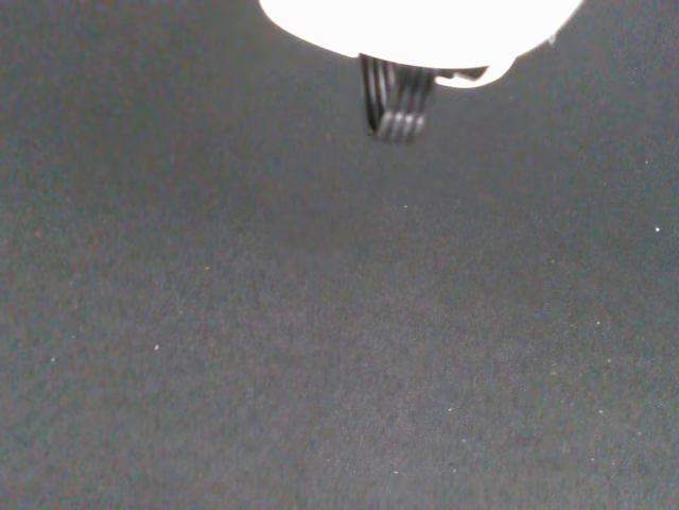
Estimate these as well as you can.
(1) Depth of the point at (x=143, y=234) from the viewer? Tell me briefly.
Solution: About 9.8 inches from the camera.
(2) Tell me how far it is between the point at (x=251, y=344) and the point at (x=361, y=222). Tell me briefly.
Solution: I'd say 2.5 inches.
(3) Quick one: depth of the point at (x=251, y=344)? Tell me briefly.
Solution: 9.8 inches or so.
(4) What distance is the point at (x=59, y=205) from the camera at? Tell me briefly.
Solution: 9.9 inches, roughly.
